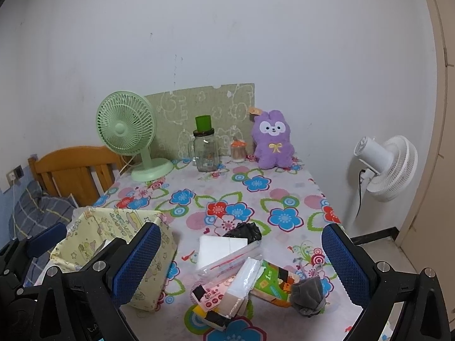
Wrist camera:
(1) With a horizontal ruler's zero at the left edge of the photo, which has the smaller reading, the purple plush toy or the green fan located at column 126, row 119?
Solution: the green fan
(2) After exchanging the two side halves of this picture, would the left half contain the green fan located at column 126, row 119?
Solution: no
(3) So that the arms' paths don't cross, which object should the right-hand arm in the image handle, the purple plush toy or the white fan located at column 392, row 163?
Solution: the white fan
